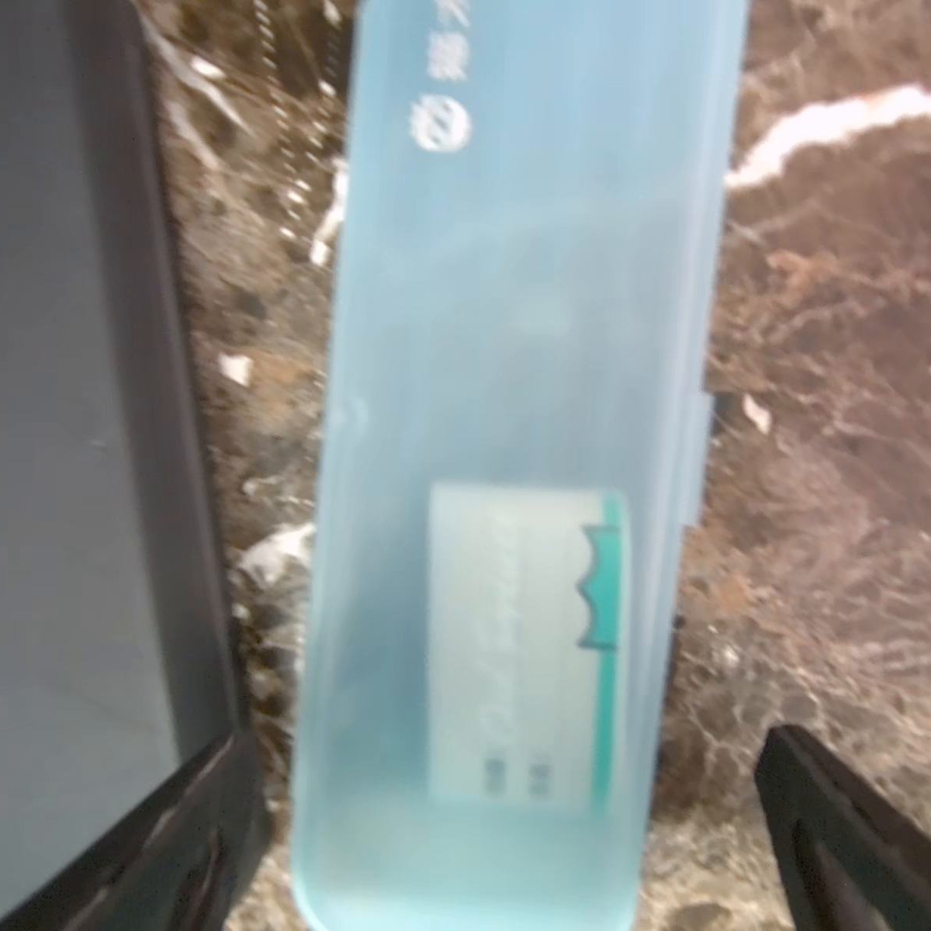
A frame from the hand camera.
Query: Tell me how much farther the gripper must advance to line up with the light-blue case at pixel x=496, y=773.
Result: 7 mm
Query: Horizontal and vertical move so the jaws point at the light-blue case?
Result: left by 1 mm / down by 13 mm
